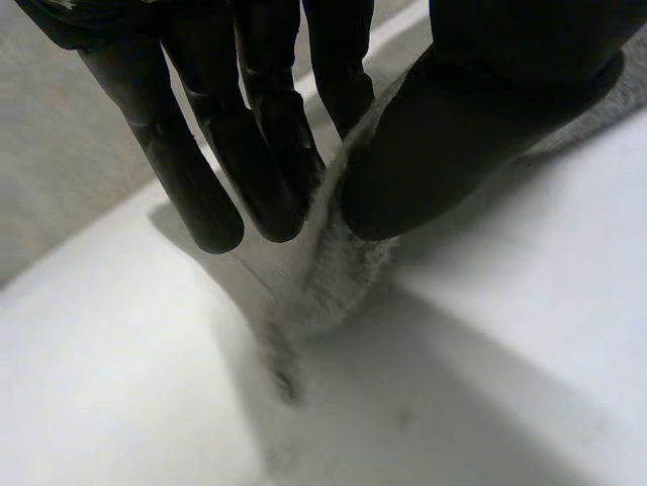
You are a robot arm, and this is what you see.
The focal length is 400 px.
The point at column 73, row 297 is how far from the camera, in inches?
Looks like 16.1 inches.
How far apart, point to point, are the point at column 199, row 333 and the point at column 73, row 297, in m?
Roughly 0.236 metres in a straight line.
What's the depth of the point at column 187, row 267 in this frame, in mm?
About 336 millimetres.
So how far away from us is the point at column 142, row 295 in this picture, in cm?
It's roughly 33.8 centimetres from the lens.
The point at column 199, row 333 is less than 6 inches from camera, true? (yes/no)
No.
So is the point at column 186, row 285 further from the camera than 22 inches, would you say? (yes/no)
No.
